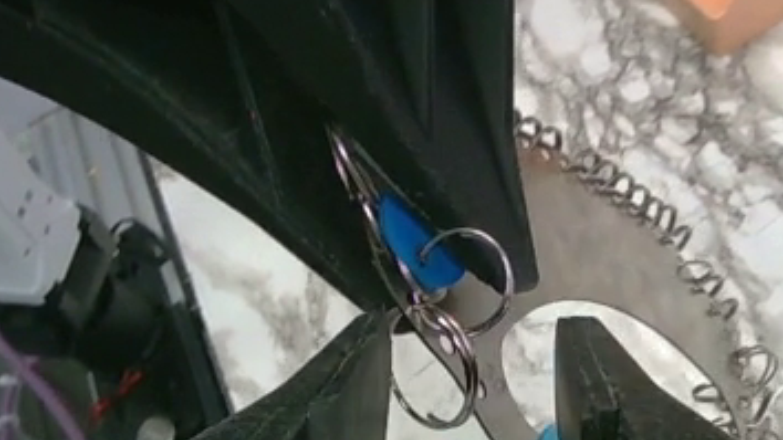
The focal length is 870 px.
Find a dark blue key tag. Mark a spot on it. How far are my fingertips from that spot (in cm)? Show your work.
Where the fingertips would meet: at (472, 327), depth: about 14.9 cm
Dark blue key tag: at (403, 233), depth: about 15.2 cm
Ahead = object depth - fingertip depth = 15.2 - 14.9 = 0.3 cm
Right of the fingertips: about -1.2 cm
Down from the fingertips: about -1.6 cm
Total distance = sqrt(ahead^2 + right^2 + down^2) = sqrt(0.3^2 + (-1.2)^2 + (-1.6)^2) = 2.0 cm
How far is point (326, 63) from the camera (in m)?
0.134
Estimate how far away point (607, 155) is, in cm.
61.5
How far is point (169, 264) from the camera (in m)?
0.681
